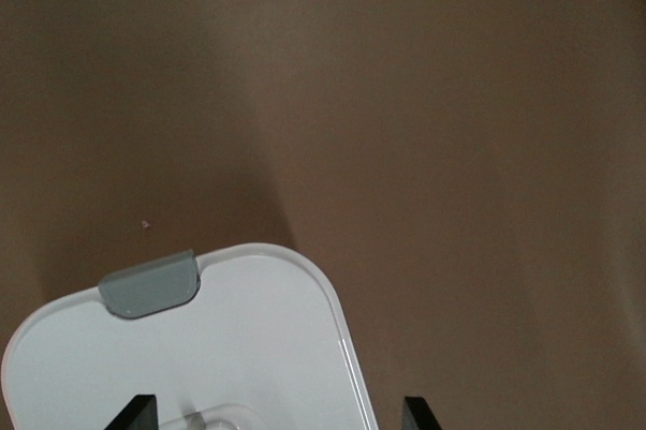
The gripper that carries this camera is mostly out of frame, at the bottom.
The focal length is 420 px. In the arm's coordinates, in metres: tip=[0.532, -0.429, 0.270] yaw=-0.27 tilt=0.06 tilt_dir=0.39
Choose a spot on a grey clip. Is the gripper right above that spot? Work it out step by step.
Grey clip: at (165, 283)
Going straight down, the gripper lands at: (282, 345)
Error right in the image ≈ -0.075 m
Error up in the image ≈ 0.045 m
Image right, in the arm's axes = (cos(yaw), sin(yaw)) = (cos(-0.27), sin(-0.27)) = (0.964, -0.267)
Image up, in the arm's axes = (-sin(yaw), cos(yaw)) = (0.267, 0.964)
Move = error right × image right + error up × image up = -0.075 × (0.964, -0.267) + 0.045 × (0.267, 0.964) = (-0.060, 0.063) m
Goal = tip + move = (0.532, -0.429) + (-0.060, 0.063) = (0.472, -0.366) m
Distance to move = √((-0.060)² + 0.063²) = 0.087 m
Lined up (within 0.02 m)? 0.087 ≥ 0.02, so no
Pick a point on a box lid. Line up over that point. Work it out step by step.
Box lid: at (251, 370)
Going straight down, the gripper lands at: (282, 345)
Error right in the image ≈ -0.021 m
Error up in the image ≈ -0.017 m
Image right, in the arm's axes = (cos(yaw), sin(yaw)) = (cos(-0.27), sin(-0.27)) = (0.964, -0.267)
Image up, in the arm's axes = (-sin(yaw), cos(yaw)) = (0.267, 0.964)
Move = error right × image right + error up × image up = -0.021 × (0.964, -0.267) + (-0.017) × (0.267, 0.964) = (-0.025, -0.011) m
Goal = tip + move = (0.532, -0.429) + (-0.025, -0.011) = (0.507, -0.440) m
Distance to move = √((-0.025)² + (-0.011)²) = 0.027 m
Already lined up (within 0.02 m)? 0.027 ≥ 0.02, so no
